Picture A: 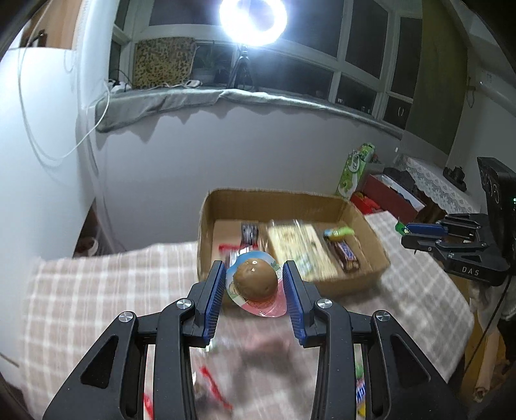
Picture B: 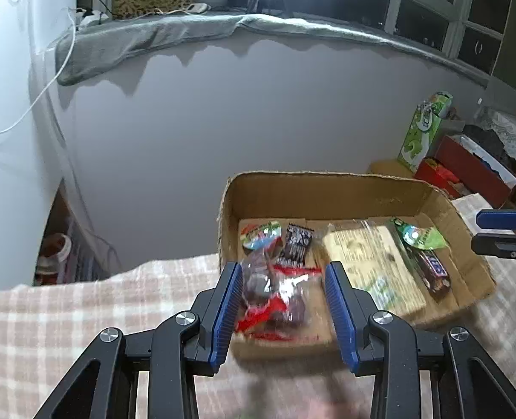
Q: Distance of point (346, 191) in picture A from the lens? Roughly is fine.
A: 0.94 m
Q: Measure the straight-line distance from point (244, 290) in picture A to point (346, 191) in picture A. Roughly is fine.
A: 0.97 m
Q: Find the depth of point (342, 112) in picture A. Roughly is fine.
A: 0.71 m
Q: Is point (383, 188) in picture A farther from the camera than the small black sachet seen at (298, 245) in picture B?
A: yes
